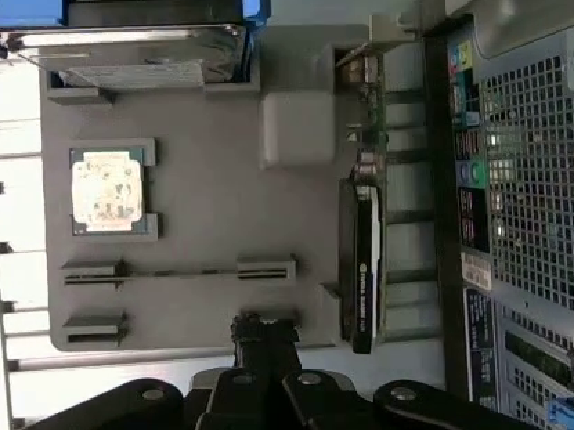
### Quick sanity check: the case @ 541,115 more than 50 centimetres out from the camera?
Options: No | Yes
No

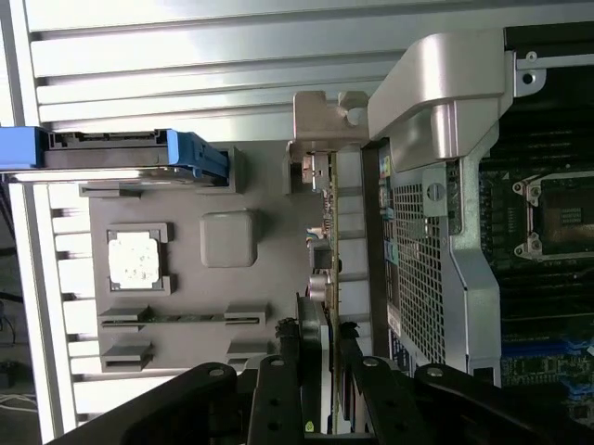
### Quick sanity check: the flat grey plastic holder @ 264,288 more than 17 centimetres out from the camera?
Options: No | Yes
Yes

